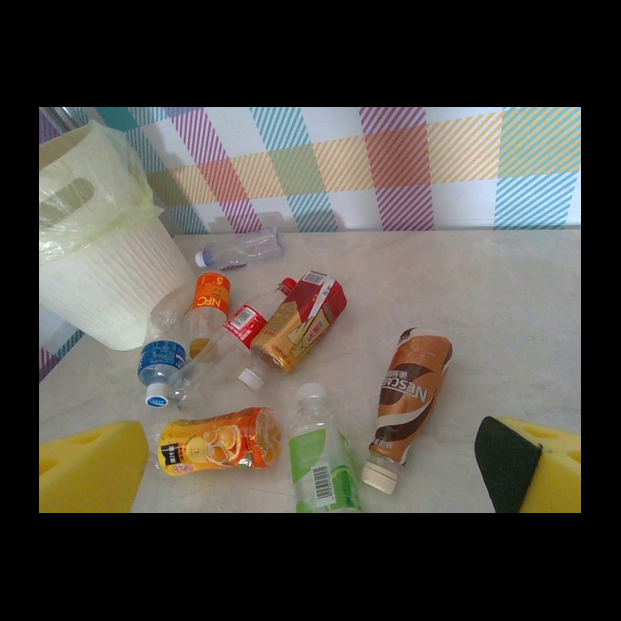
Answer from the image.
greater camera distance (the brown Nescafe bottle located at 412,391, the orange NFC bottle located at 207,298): orange NFC bottle
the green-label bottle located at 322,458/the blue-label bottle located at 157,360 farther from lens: blue-label bottle
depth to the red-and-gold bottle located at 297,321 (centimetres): 43
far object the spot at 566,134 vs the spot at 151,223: spot at 151,223
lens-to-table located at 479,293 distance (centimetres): 43
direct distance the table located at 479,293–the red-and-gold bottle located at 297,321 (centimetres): 24
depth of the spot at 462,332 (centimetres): 41
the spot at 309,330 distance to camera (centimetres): 43
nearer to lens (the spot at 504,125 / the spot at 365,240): spot at 504,125
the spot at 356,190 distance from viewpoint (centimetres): 56
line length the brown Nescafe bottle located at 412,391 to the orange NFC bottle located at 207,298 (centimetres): 35
